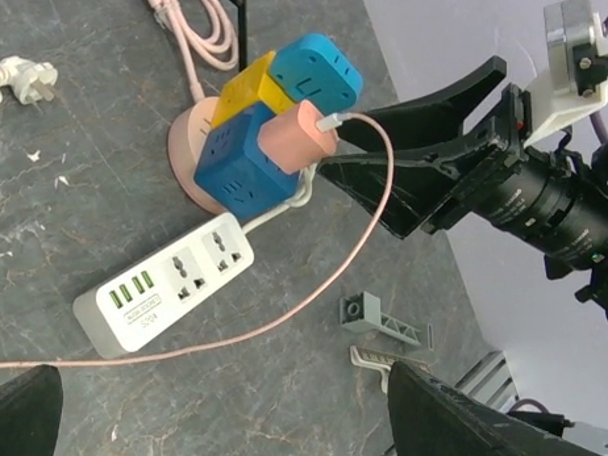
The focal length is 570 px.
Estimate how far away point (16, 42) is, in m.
0.405
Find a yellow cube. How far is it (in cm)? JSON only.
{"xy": [253, 88], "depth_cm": 44.9}
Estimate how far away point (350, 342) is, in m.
0.598
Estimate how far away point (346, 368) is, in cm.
58.3
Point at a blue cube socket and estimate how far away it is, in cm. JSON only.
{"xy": [315, 72], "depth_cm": 42.9}
